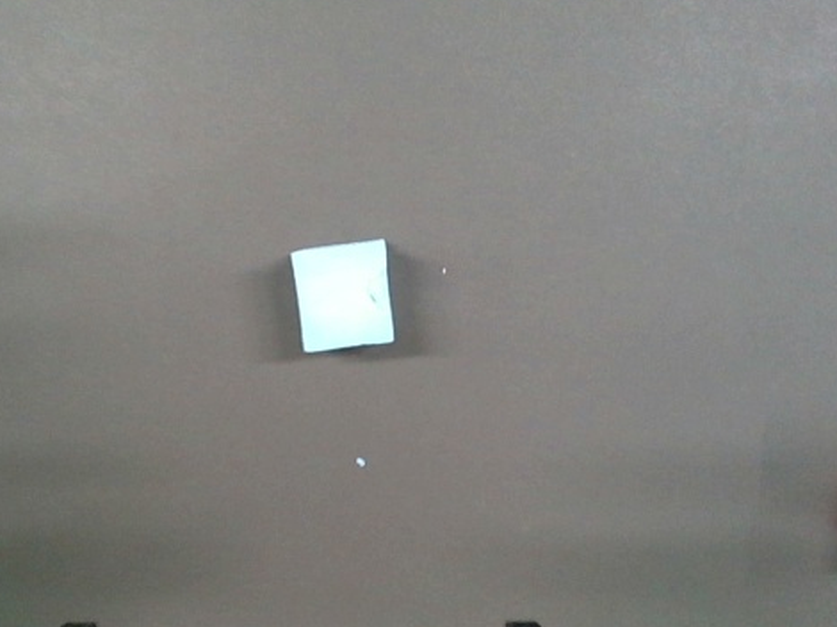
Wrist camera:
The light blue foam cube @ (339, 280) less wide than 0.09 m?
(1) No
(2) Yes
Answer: 2
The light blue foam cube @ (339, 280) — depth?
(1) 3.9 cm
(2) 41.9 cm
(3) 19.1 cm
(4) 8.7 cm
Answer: 2
